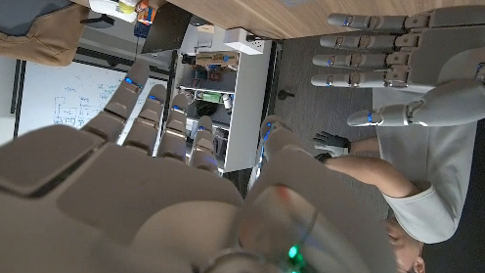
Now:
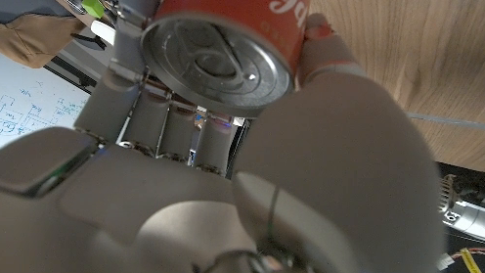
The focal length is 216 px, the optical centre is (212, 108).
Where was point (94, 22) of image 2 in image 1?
[90, 1]
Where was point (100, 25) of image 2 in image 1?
[97, 2]
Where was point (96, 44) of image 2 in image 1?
[105, 22]
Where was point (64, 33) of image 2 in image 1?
[74, 23]
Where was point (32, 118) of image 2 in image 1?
[85, 109]
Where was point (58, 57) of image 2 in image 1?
[80, 47]
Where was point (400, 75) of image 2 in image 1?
out of view
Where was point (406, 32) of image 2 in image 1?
out of view
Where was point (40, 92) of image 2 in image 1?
[81, 84]
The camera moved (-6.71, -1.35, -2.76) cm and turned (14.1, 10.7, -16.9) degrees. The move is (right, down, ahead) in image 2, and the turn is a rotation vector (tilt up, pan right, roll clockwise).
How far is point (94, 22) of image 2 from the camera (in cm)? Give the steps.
In image 1: (90, 1)
Lens distortion: small, but non-square pixels can throw off triangulation
Depth: about 100.5 cm
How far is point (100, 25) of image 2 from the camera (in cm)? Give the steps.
In image 1: (97, 2)
Lens distortion: small, but non-square pixels can throw off triangulation
Depth: about 99.7 cm
